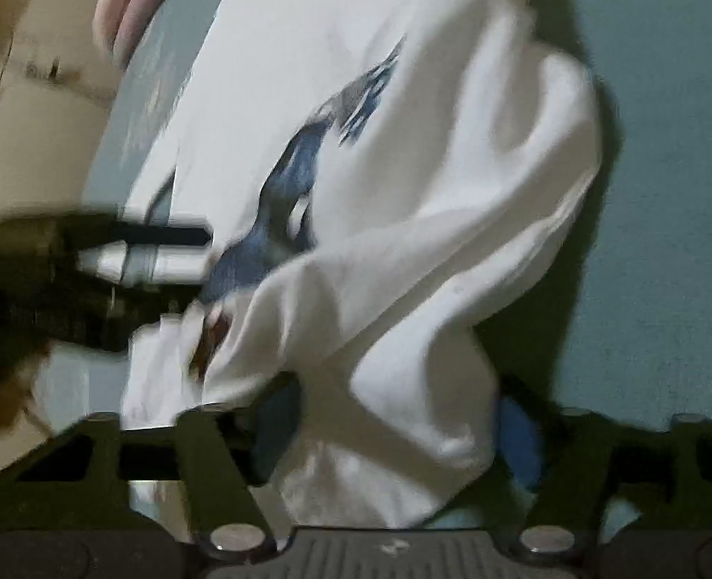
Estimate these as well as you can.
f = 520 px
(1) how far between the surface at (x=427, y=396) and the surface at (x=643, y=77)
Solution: 10.3 centimeters
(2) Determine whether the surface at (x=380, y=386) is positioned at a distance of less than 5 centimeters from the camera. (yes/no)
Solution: No
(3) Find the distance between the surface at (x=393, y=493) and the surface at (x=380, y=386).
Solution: 3.6 centimeters
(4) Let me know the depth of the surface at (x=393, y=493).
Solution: 14.0 centimeters
